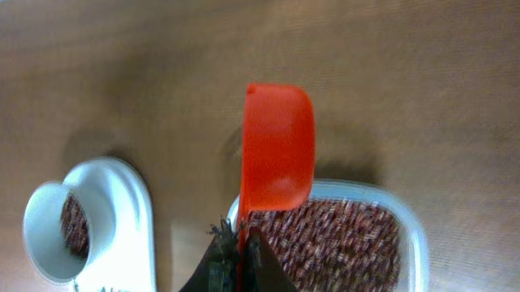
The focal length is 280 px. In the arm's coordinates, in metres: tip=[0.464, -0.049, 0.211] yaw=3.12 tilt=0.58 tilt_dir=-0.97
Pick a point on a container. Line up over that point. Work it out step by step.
Container: pixel (327, 189)
Going straight down, the gripper lands at: (317, 176)
Gap right in the picture ≈ 0.016 m
Gap up in the picture ≈ -0.004 m
Picture right, in the arm's axes = (cos(yaw), sin(yaw)) = (cos(3.12), sin(3.12)) = (-1.000, 0.022)
Picture up, in the arm's axes = (-sin(yaw), cos(yaw)) = (-0.022, -1.000)
Move = gap right * picture right + gap up * picture up = 0.016 * (-1.000, 0.022) + (-0.004) * (-0.022, -1.000) = (-0.016, 0.004) m
Target = tip + move = (0.464, -0.049) + (-0.016, 0.004) = (0.448, -0.045) m
Distance to move = sqrt((-0.016)^2 + 0.004^2) = 0.016 m
Lined up before the move (within 0.02 m)? 0.016 < 0.02, so yes
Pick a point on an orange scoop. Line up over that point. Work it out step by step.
Orange scoop: pixel (277, 121)
Going straight down, the gripper lands at: (317, 176)
Gap right in the picture ≈ 0.010 m (measured parallel to the ground, though from here the point appears left of the landing spot)
Gap up in the picture ≈ 0.041 m
Picture right, in the arm's axes = (cos(yaw), sin(yaw)) = (cos(3.12), sin(3.12)) = (-1.000, 0.022)
Picture up, in the arm's axes = (-sin(yaw), cos(yaw)) = (-0.022, -1.000)
Move = gap right * picture right + gap up * picture up = 0.010 * (-1.000, 0.022) + 0.041 * (-0.022, -1.000) = (-0.011, -0.041) m
Target = tip + move = (0.464, -0.049) + (-0.011, -0.041) = (0.453, -0.090) m
Distance to move = sqrt((-0.011)^2 + (-0.041)^2) = 0.042 m
Lined up before the move (within 0.02 m)? 0.042 >= 0.02, so no
